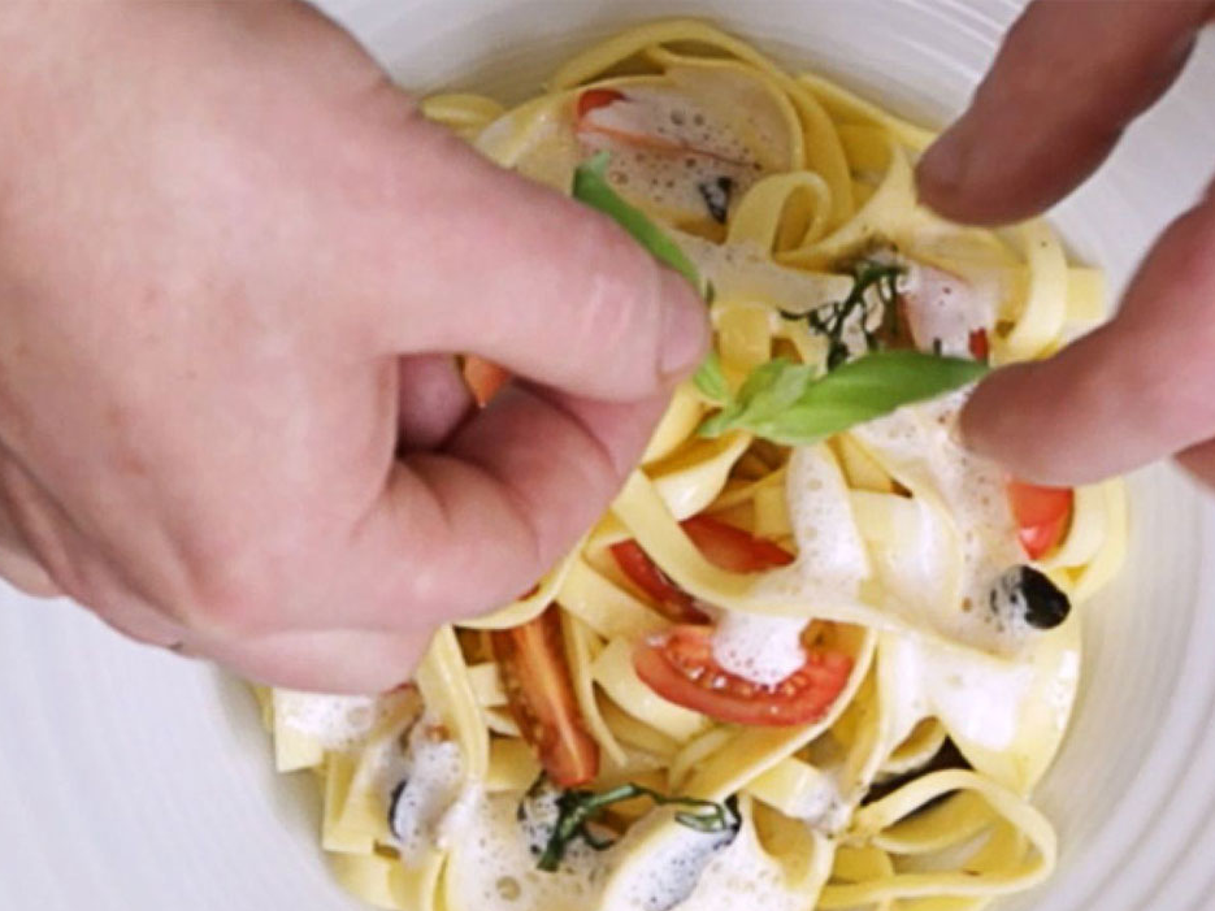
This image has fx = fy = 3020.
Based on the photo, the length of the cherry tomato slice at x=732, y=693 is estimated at 0.032 m.
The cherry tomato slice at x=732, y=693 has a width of 0.015 m.
